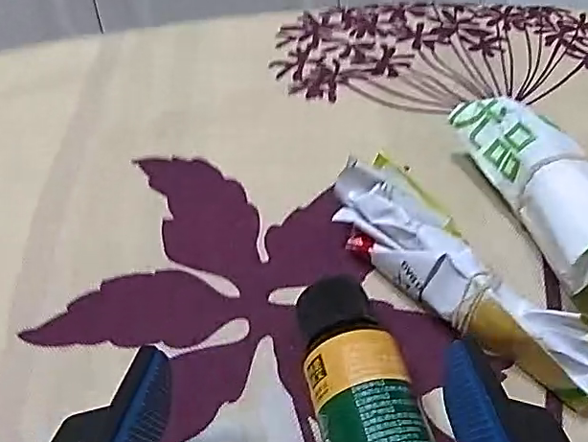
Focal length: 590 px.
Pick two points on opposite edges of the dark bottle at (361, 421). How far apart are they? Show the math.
Actual span ≈ 2.2 cm
Opposite edges: (321, 434), (419, 403)
Apparent span = √((419 - 321)² + (434 - 403)²) = 103 px
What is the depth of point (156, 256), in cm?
18.1
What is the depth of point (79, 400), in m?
0.145
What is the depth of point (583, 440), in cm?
12.8
